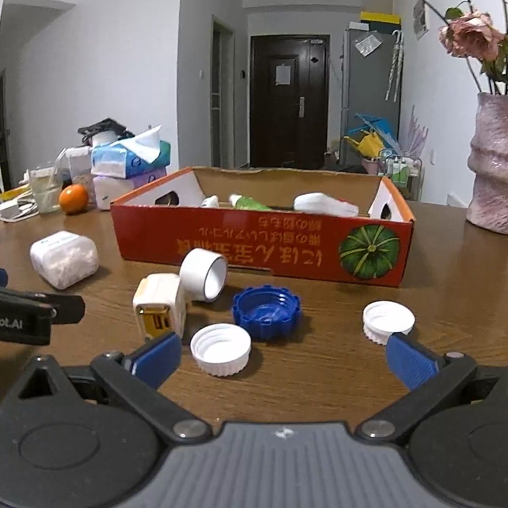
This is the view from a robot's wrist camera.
Which of the blue cap near (x=266, y=310) or the green bottle near (x=235, y=198) could the wrist camera touch with a longer straight move?
Answer: the green bottle
Suppose someone insists the blue cap near (x=266, y=310) is not closer to the camera than the green bottle near (x=235, y=198). Are they wrong or right?
Answer: wrong
